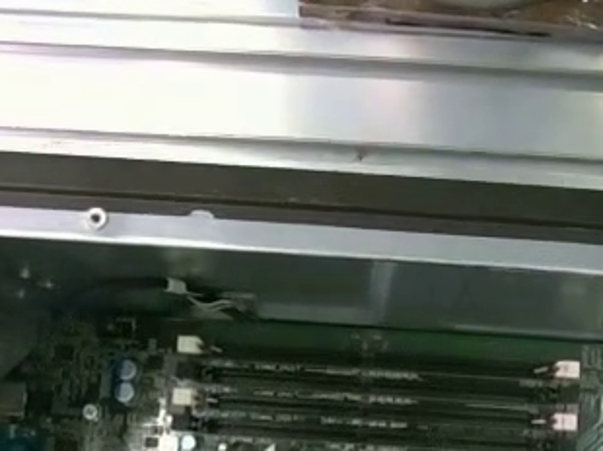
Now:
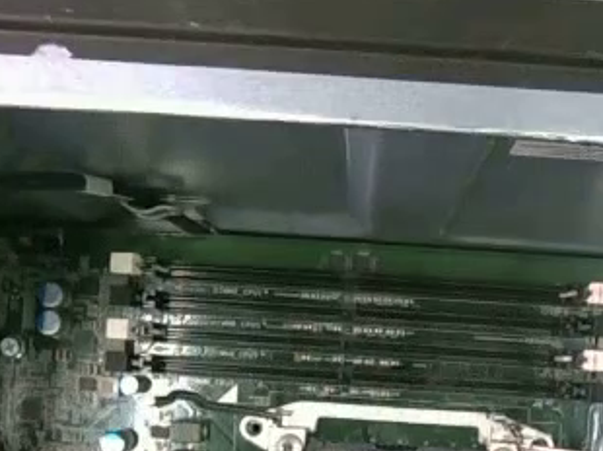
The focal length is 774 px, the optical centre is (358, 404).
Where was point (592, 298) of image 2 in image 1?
[559, 373]
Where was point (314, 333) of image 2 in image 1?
[337, 401]
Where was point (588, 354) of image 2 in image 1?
[558, 417]
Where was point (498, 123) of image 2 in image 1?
[477, 258]
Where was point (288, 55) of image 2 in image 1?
[347, 217]
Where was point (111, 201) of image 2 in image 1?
[183, 297]
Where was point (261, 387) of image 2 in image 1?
[294, 445]
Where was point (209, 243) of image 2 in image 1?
[253, 329]
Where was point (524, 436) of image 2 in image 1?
out of view
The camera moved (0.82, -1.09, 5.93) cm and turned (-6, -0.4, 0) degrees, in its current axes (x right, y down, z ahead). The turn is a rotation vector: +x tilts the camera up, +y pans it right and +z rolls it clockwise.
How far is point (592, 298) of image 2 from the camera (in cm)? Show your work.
Same point in image 1: (559, 373)
Lens distortion: small
Without the rotation = (559, 373) rotated by (6, 0.4, 0) degrees = (567, 291)
Shift in x = 567 - 592 = -25 px
Pixels from centre = 567 - 358 = 209 px
Depth = (focal length * move right - pixels from centre * move ahead) / shift = (774 * 0.82 - 209 * 5.93) / (-25) = (634.68 - 1239.37) / (-25) = -604.69 / (-25) = 24.2 cm
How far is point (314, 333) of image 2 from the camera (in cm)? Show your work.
Same point in image 1: (337, 401)
Lens distortion: small
Without the rotation = (337, 401) rotated by (6, 0.4, 0) degrees = (342, 320)
Shift in x = 342 - 314 = 28 px
Pixels from centre = 342 - 358 = -16 px
Depth = (focal length * move right - pixels from centre * move ahead) / shift = (774 * 0.82 - (-16) * 5.93) / 28 = (634.68 - (-94.88)) / 28 = 729.56 / 28 = 26.1 cm
